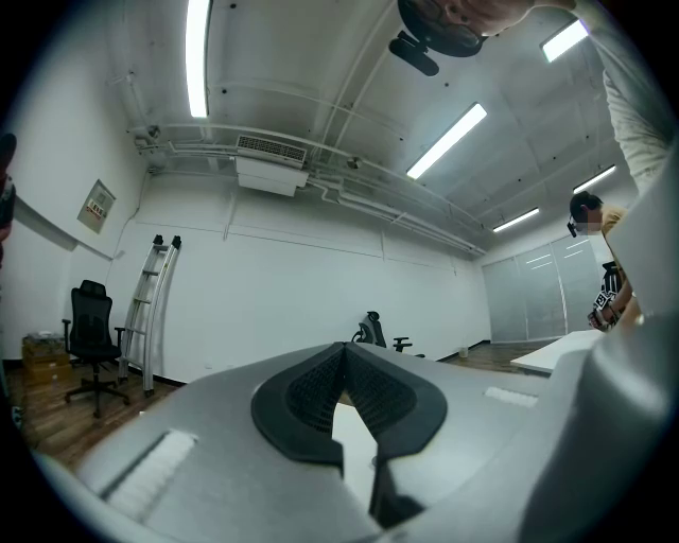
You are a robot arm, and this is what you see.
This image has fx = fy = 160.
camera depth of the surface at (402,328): 39 feet.
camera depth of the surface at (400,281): 42 feet.
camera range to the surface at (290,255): 33 feet.
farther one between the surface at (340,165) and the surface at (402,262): The surface at (402,262).
